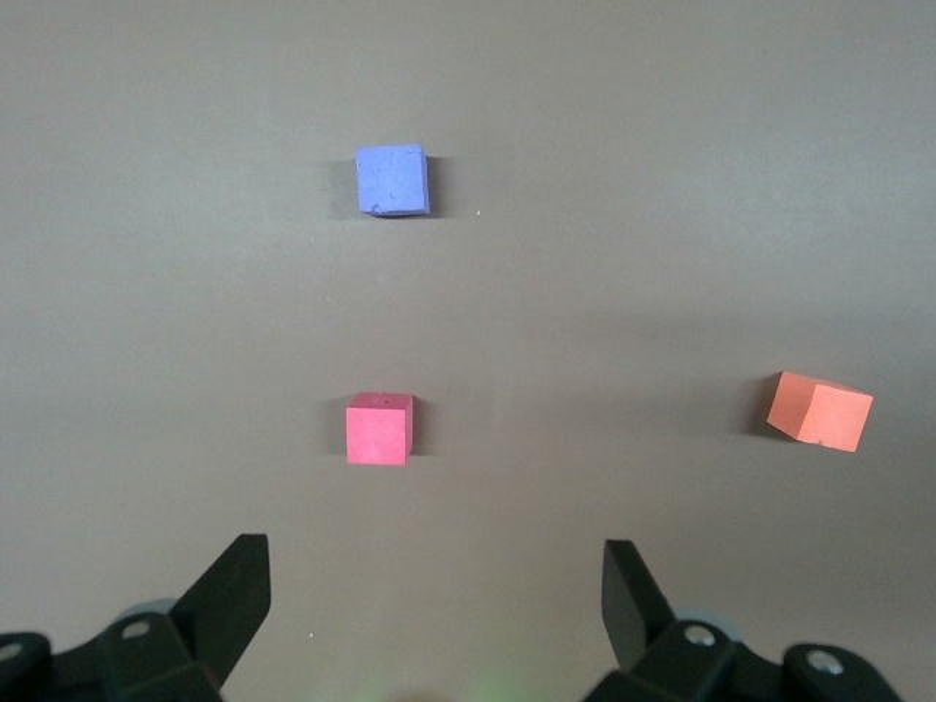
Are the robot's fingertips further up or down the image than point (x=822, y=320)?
The robot's fingertips are further down in the image.

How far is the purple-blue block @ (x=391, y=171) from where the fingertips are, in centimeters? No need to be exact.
43 centimeters.

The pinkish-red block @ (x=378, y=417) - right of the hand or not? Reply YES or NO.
NO

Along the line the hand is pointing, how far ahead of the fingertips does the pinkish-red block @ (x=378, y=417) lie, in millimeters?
That'd be 400 millimeters.

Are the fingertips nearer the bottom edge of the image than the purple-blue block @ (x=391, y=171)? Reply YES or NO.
YES.

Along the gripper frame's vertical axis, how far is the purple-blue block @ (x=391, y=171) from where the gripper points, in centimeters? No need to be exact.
Move 20 centimeters up.

